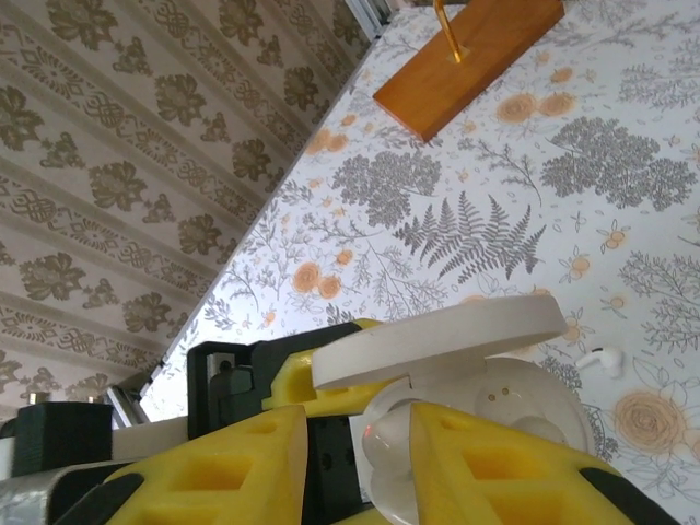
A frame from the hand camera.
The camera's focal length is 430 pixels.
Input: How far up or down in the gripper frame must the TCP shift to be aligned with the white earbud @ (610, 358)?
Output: Move 12.8 cm down.
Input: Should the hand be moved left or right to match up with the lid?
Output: right
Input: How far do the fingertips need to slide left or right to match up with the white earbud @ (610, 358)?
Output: Maybe 19.4 cm right.
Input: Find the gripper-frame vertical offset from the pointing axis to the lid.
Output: Nudge it 2.2 cm up.
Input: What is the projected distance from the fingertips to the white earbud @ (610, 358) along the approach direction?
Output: 18.7 cm along the approach axis.
